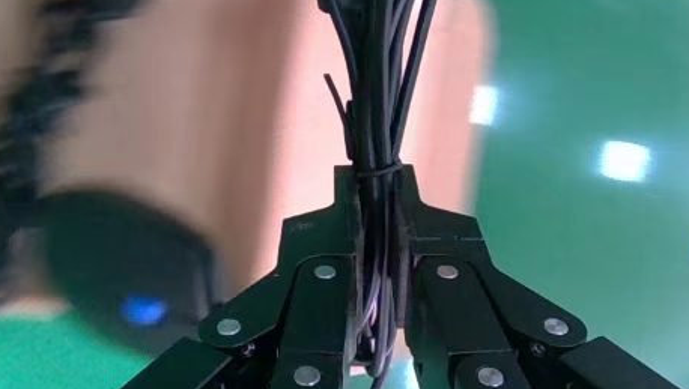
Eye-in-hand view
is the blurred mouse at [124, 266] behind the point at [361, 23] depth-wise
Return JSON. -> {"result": true}
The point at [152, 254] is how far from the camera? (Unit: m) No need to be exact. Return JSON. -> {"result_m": 0.37}
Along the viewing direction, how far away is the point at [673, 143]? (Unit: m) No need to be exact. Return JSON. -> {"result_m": 0.74}
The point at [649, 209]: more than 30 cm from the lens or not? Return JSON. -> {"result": true}
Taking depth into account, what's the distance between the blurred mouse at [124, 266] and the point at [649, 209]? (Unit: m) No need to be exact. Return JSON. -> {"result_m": 0.58}
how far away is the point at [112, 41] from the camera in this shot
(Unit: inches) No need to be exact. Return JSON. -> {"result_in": 14}
